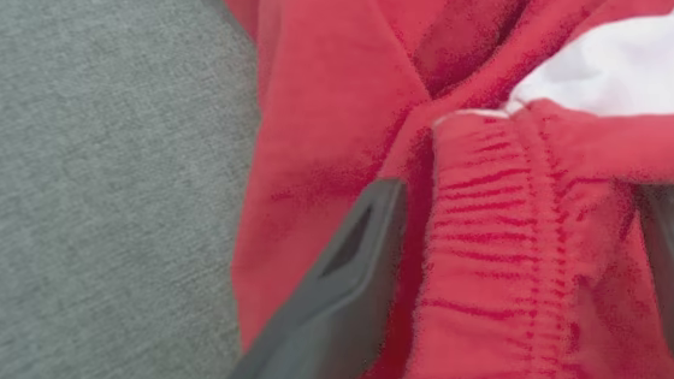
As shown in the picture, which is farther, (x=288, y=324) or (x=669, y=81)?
(x=669, y=81)

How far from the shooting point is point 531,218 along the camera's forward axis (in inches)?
3.74

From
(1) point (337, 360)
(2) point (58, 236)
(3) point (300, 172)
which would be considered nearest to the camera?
(1) point (337, 360)

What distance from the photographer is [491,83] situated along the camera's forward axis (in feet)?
0.42

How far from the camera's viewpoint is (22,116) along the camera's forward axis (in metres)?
0.17

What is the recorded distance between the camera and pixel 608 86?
106 millimetres

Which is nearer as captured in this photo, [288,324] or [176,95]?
[288,324]

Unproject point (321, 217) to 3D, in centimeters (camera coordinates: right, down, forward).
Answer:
(-0.3, 0.6, 13.4)

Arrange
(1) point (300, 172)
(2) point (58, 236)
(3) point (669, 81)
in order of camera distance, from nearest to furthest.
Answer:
(3) point (669, 81)
(1) point (300, 172)
(2) point (58, 236)

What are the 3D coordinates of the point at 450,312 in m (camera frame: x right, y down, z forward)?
(0.018, 0.020, 0.095)

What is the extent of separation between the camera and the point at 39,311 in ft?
0.50

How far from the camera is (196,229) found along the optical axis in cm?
16.3

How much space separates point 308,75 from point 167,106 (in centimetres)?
5.7

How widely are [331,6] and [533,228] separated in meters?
0.07

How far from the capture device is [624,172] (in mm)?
92

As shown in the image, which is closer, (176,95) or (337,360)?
(337,360)

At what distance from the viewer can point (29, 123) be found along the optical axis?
16.8cm

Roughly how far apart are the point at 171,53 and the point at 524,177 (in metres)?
0.12

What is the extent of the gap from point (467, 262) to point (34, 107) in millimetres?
124

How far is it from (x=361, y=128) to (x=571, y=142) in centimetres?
4.9

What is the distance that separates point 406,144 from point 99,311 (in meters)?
0.08

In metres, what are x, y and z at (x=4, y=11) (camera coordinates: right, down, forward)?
(-0.085, -0.047, 0.178)

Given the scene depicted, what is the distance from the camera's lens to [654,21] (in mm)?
108
